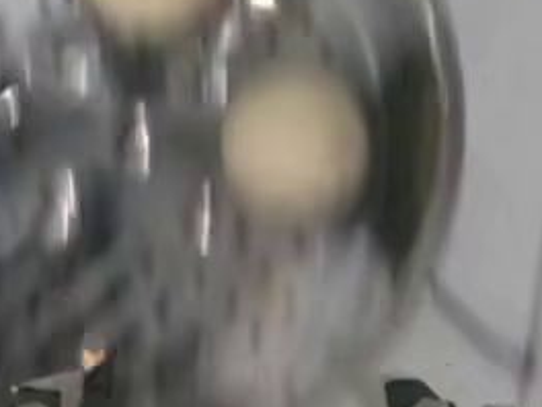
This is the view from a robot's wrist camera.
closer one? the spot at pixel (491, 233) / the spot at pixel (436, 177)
The spot at pixel (436, 177) sits closer.
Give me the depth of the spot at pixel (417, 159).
32.9 cm.
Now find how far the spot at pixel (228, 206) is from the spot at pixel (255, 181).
I get 2.0 cm.
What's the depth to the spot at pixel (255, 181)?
It's roughly 34.4 cm from the lens.
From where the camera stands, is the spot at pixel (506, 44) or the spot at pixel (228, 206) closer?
It's the spot at pixel (228, 206).
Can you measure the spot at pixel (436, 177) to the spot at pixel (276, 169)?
Somewhere around 7.5 cm.
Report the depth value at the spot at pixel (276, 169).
It's 34.0 cm away.
